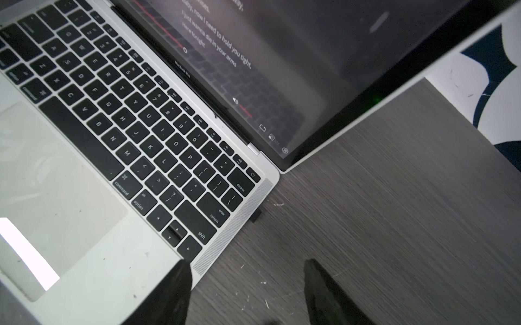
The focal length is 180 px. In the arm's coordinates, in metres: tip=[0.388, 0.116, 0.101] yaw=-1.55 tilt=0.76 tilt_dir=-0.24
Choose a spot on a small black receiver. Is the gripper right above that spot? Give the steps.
Small black receiver: at (255, 215)
Going straight down, the gripper lands at: (230, 244)
Offset right in the picture: about 0.025 m
Offset up in the picture: about 0.024 m
Picture right, in the arm's axes = (cos(yaw), sin(yaw)) = (cos(-1.55), sin(-1.55)) = (0.021, -1.000)
Picture up, in the arm's axes = (-sin(yaw), cos(yaw)) = (1.000, 0.021)
Move = offset right * picture right + offset up * picture up = 0.025 * (0.021, -1.000) + 0.024 * (1.000, 0.021) = (0.025, -0.024) m
Target = tip + move = (0.388, 0.116) + (0.025, -0.024) = (0.413, 0.092) m
Distance to move = sqrt(0.025^2 + (-0.024)^2) = 0.035 m
Lined up (within 0.02 m)? 0.035 >= 0.02, so no
